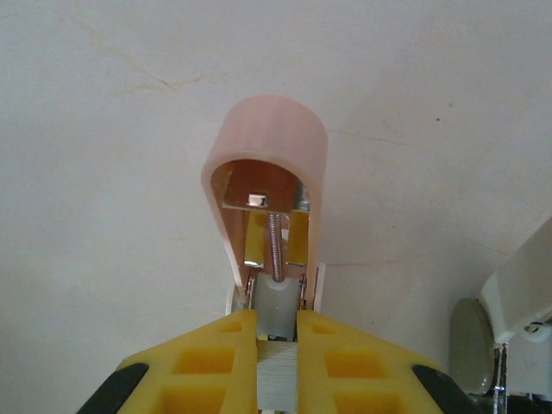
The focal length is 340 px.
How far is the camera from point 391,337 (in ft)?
0.376

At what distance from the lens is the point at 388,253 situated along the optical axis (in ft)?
0.386

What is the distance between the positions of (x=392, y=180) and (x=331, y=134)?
28 millimetres

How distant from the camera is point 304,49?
0.430ft

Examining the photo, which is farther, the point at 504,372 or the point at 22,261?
the point at 22,261

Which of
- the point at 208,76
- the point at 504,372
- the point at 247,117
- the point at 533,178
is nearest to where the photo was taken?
the point at 247,117

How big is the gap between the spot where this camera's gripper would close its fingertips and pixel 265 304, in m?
0.008

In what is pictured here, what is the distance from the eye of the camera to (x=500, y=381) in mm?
90

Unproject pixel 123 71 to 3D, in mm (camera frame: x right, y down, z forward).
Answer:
(-64, -57, 142)

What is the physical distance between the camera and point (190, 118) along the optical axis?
13.5 centimetres

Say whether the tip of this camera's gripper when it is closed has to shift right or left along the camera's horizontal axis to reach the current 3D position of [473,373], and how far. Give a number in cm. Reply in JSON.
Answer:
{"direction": "right", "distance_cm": 5.5}

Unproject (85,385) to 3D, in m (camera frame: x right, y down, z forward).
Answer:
(-0.073, 0.069, 0.129)

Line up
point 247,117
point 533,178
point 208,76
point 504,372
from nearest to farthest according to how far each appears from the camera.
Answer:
point 247,117, point 504,372, point 533,178, point 208,76

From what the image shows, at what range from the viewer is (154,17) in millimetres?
143

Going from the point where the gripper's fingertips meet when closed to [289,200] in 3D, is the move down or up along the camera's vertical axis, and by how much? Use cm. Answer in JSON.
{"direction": "up", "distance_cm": 3.5}

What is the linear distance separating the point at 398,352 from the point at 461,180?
7.3 cm

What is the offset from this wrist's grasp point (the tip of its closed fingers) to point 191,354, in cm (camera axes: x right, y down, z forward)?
(-1.9, -0.3, -2.3)

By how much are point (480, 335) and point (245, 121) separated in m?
0.085

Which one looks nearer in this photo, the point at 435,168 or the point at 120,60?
the point at 435,168

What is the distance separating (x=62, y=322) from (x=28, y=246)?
35 mm

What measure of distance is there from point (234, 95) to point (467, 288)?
0.109 m

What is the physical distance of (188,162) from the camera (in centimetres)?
13.3

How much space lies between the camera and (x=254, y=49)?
13.4 cm

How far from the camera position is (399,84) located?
0.124m

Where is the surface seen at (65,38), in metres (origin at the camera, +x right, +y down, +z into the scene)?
(-0.093, -0.075, 0.149)

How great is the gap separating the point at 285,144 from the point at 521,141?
0.101 meters

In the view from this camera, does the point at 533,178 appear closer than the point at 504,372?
No
